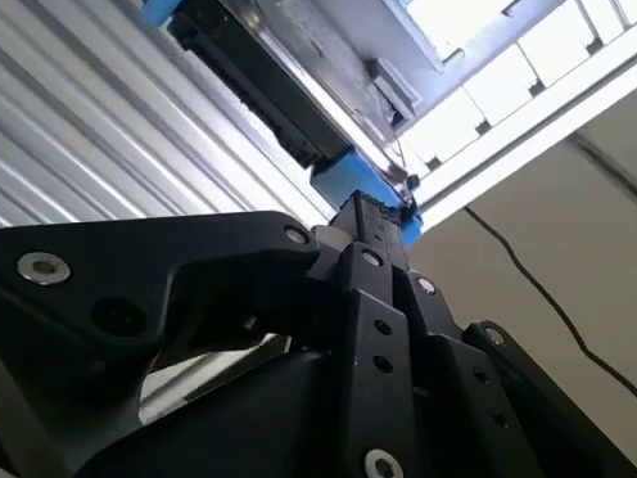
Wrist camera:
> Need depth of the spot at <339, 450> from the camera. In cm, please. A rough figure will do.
6 cm.
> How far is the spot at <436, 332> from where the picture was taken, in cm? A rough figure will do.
10 cm.
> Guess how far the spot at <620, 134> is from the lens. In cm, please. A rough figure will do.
65 cm.
